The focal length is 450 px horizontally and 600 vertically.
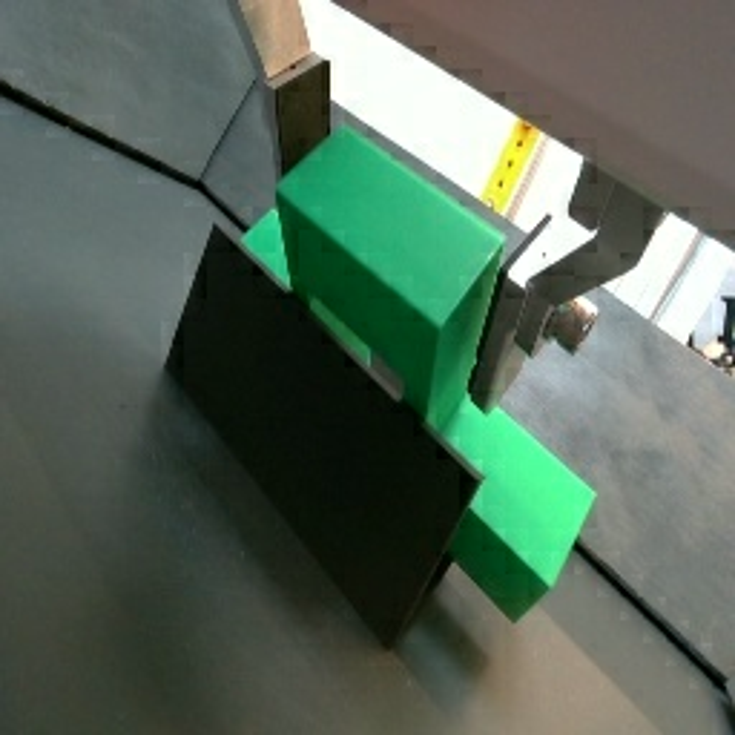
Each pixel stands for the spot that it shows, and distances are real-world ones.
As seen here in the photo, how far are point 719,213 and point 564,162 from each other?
0.589 m

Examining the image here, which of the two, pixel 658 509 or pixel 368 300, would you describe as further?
pixel 658 509

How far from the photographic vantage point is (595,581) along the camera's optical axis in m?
0.295

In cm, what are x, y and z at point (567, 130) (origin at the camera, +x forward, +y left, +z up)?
(8.7, -4.1, 3.5)

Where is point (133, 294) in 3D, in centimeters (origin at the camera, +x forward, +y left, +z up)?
(21.3, 10.7, 2.7)

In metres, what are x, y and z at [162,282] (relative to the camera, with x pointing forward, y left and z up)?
(0.242, 0.106, 0.036)

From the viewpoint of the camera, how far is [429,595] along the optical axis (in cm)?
17.0

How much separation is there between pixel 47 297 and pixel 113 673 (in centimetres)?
12.7

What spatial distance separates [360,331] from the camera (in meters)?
0.132

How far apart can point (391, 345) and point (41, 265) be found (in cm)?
15.3

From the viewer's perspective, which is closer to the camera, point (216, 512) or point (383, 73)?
point (216, 512)

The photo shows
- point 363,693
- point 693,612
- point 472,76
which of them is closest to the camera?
point 472,76

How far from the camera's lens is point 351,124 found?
1.717 feet

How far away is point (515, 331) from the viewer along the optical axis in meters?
0.147

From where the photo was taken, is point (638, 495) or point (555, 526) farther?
point (638, 495)

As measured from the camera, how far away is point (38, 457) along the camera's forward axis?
0.113 meters

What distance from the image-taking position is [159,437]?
0.479 ft

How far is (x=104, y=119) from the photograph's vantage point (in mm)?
392

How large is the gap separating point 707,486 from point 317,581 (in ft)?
1.121

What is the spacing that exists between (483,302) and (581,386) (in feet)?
0.961

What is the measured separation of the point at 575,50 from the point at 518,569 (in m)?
0.112

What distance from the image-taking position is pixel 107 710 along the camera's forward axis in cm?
8.1

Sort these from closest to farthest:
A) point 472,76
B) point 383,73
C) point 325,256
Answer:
point 472,76, point 325,256, point 383,73
